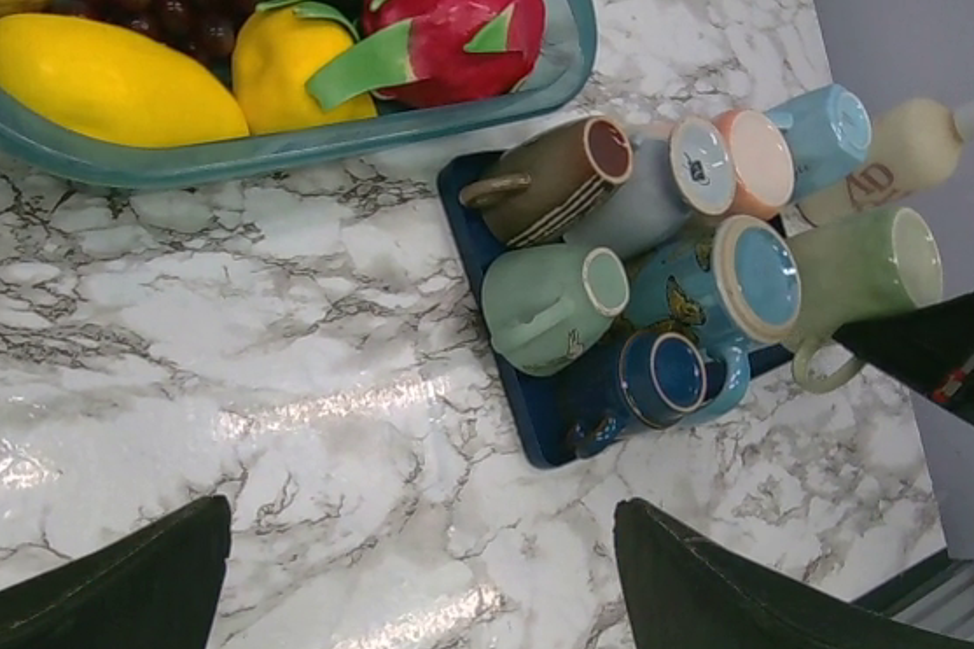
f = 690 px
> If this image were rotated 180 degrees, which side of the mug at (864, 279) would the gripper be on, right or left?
right
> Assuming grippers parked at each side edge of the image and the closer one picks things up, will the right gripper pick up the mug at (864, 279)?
yes
